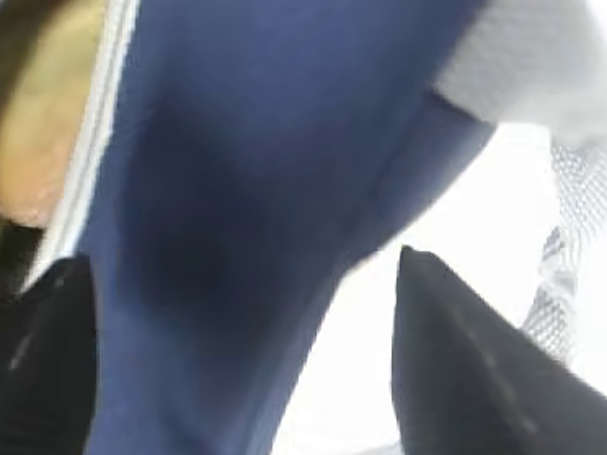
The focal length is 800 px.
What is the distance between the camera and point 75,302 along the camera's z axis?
105mm

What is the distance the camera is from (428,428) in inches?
4.22

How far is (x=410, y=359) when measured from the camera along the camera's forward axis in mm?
112

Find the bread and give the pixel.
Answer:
(56,116)

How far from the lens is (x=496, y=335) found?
0.096 m

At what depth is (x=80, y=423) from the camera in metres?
0.111

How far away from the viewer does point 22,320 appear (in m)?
0.095

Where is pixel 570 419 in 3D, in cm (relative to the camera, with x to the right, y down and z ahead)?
(2.5, 1.8, 8.1)

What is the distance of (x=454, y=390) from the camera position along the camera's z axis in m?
0.096

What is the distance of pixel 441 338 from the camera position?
0.326 ft
